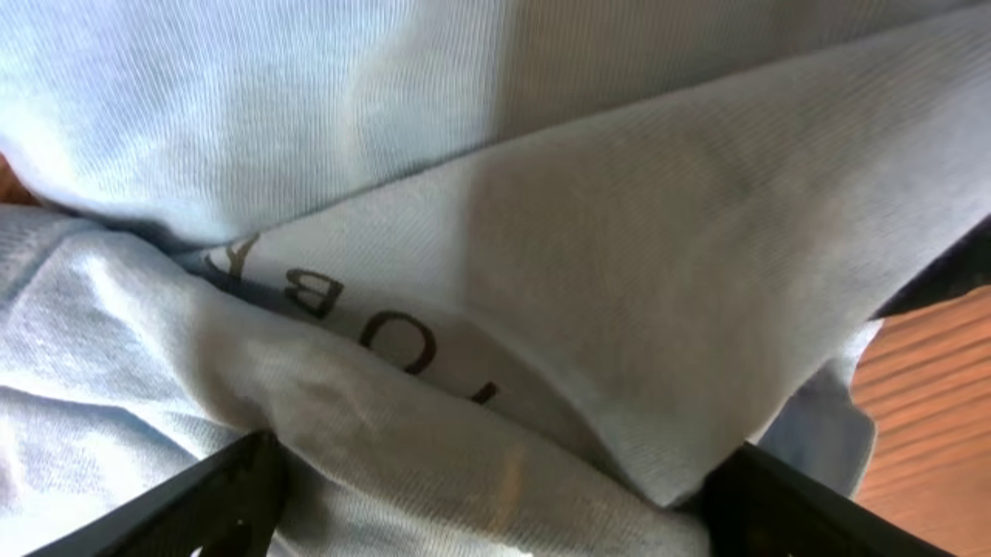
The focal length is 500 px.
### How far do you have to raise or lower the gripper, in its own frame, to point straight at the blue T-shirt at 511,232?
You'd move 4.2 cm up.

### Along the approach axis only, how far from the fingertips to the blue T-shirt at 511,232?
I'd say 1.0 cm.

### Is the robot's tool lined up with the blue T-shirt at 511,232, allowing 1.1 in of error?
no

